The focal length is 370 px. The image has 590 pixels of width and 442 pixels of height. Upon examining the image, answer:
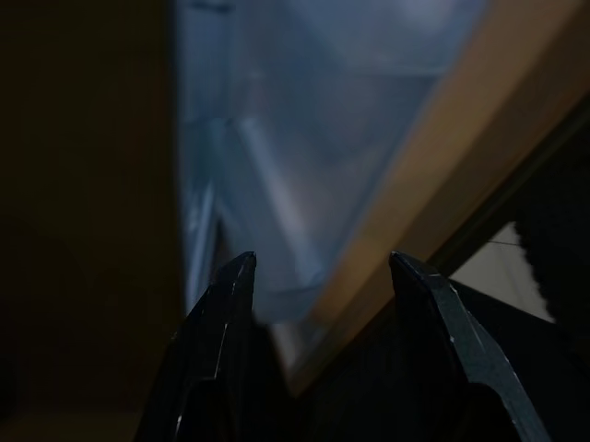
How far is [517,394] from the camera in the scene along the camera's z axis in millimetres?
62

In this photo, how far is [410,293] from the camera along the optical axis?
0.301 feet

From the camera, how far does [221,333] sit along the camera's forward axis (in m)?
0.07

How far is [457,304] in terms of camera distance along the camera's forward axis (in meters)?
0.08

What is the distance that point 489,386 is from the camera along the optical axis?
6.4 cm

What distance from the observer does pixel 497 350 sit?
0.229 ft

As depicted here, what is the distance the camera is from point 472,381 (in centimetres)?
6.5

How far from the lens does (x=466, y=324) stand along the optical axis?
74 millimetres
